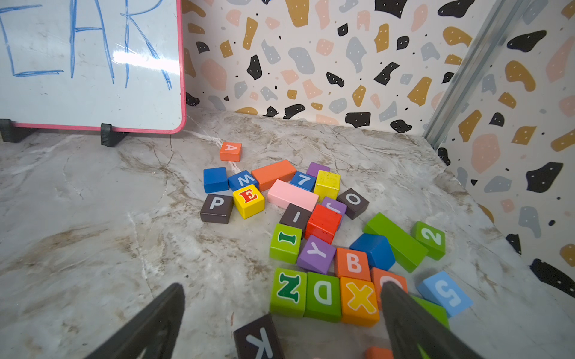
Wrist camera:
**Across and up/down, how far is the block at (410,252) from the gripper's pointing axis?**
Move 12.9 centimetres right and 6.8 centimetres down.

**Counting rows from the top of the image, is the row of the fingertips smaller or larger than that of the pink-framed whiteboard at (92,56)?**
The row number is larger for the fingertips.

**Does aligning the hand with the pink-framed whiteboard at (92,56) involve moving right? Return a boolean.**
False

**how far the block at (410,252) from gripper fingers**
17.2 centimetres away.

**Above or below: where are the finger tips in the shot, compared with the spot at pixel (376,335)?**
In the shot, the finger tips are above the spot at pixel (376,335).

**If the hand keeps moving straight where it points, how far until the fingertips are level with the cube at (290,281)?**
Estimated 5.5 centimetres.

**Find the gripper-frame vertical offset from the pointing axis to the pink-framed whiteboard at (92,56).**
Move 10.5 centimetres up.

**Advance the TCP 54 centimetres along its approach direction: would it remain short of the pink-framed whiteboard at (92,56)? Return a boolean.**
False

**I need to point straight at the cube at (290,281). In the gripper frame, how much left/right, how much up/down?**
It's 0.5 centimetres right and 6.2 centimetres down in the gripper's frame.

